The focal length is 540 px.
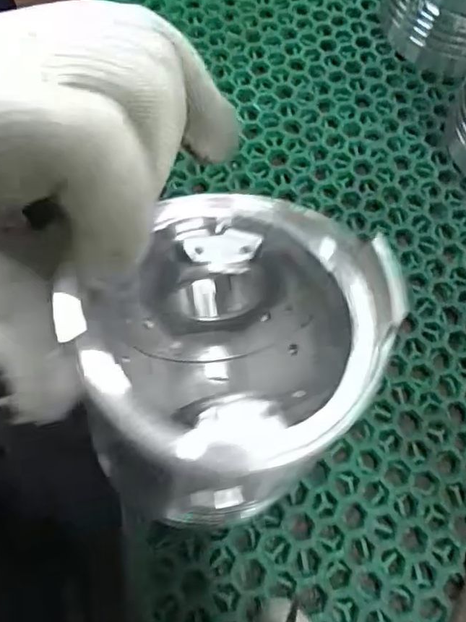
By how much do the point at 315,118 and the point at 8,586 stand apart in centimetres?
29.1

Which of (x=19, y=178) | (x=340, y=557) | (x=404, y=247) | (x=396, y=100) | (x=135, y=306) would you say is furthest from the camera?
(x=396, y=100)

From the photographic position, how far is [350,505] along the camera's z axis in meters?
0.216

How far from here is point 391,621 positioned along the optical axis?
0.204 m

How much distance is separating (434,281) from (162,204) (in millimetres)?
142

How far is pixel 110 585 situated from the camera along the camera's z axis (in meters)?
0.314

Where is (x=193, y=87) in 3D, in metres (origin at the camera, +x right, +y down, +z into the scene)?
(-0.012, -0.068, 0.160)

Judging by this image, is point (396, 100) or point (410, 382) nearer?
point (410, 382)

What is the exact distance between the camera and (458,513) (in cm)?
21.4

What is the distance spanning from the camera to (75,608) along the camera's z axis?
30.8cm

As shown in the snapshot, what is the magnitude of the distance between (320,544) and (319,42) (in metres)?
0.253

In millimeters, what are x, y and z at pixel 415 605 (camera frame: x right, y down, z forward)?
(67, 106, 205)

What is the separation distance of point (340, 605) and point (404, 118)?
0.226 meters

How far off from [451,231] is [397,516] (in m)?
0.131

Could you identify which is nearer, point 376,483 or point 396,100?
point 376,483

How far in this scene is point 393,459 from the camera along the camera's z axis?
0.724 ft

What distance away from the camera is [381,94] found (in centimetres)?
28.0

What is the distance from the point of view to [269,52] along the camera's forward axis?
29.0cm

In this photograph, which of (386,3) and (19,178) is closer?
(19,178)

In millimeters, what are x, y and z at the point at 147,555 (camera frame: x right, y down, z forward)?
(-31, 89, 211)

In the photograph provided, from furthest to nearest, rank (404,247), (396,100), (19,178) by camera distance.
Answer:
(396,100)
(404,247)
(19,178)

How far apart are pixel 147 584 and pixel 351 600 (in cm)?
7.4

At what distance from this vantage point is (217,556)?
0.698ft
